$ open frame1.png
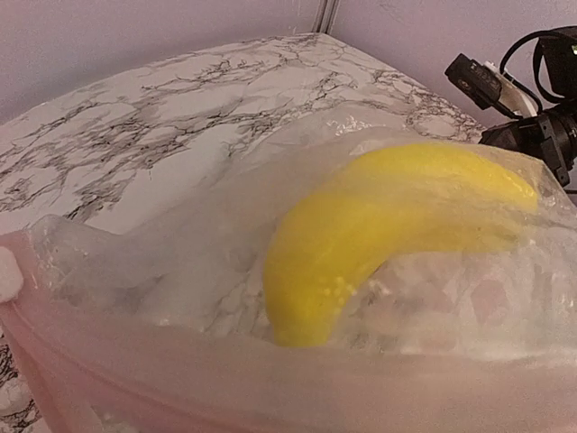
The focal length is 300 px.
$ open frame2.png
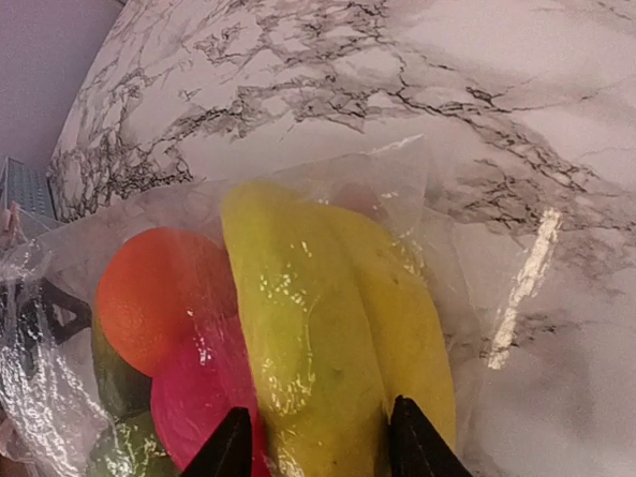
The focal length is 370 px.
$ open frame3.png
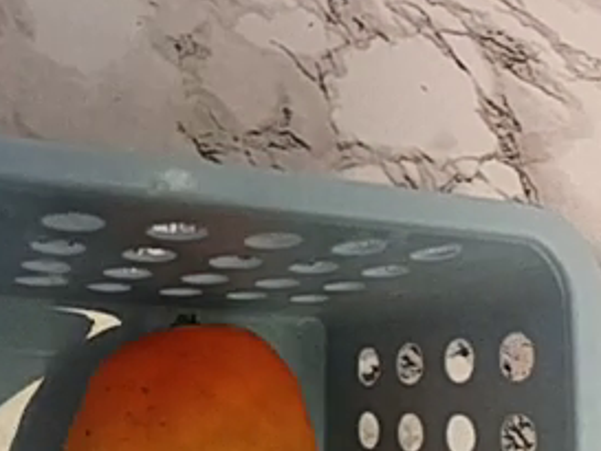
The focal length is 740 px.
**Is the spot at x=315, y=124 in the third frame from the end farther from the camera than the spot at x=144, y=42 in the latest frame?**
Yep.

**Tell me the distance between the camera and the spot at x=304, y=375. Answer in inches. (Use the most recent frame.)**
7.0 inches.

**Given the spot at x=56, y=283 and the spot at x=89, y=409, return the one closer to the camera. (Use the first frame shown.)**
The spot at x=89, y=409.

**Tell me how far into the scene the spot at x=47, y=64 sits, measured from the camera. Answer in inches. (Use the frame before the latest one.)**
20.9 inches.

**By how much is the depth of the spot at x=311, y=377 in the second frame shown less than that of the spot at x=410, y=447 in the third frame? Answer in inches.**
2.8 inches.

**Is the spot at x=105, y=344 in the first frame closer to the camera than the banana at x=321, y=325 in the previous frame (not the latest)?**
Nope.

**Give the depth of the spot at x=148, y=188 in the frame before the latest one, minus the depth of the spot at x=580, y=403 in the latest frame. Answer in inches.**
6.8 inches.

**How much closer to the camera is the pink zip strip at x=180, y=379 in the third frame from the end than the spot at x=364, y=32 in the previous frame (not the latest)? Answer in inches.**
1.9 inches.

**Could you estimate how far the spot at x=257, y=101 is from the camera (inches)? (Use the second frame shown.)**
9.1 inches.

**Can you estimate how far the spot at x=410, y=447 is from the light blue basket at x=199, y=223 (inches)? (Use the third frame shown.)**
2.9 inches.

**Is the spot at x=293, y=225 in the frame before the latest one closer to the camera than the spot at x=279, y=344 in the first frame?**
Yep.

